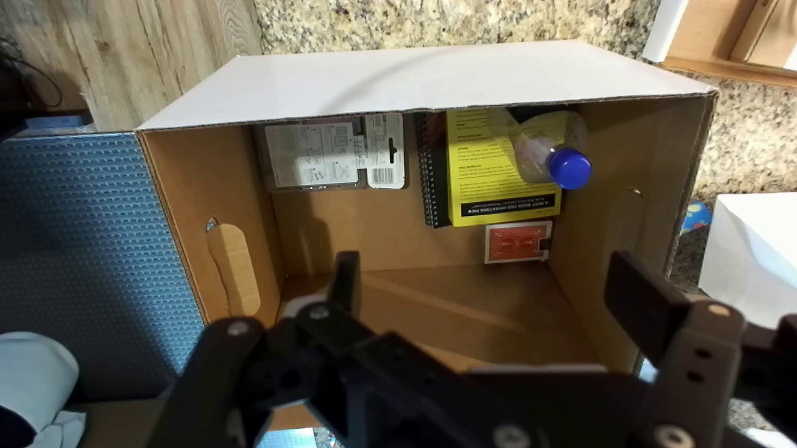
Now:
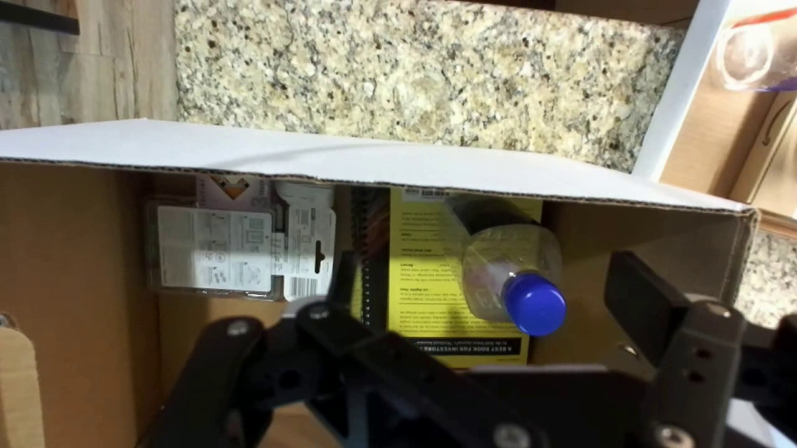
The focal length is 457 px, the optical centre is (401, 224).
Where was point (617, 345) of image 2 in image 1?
[628, 189]
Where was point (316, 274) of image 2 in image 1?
[391, 164]
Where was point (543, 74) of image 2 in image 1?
out of view
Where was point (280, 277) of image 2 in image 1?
[364, 170]
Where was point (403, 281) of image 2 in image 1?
[461, 161]
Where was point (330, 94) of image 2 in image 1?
[385, 13]
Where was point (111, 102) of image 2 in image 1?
[138, 19]
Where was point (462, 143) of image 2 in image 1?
[499, 40]
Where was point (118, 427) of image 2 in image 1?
[270, 288]
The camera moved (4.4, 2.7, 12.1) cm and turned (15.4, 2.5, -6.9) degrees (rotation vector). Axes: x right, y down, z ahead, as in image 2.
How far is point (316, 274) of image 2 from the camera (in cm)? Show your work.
In image 1: (391, 164)
Lens distortion: small
With the camera's turn undone = (391, 164) rotated by (-15.4, -2.5, 6.9) degrees = (371, 285)
Parallax in x = 371 − 316 = 55 px
Pixels from centre = 371 − 401 = -30 px
Depth = (focal length × move right − pixels from centre × move ahead) ÷ parallax = (457 × 4.4 − (-30) × 12.1) ÷ 55 = (2010.8 − (-363)) ÷ 55 = 2373.8 ÷ 55 = 43.2 cm
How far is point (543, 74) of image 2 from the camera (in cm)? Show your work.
In image 1: out of view, so can't triangulate
Depth ≈ 42.5 cm
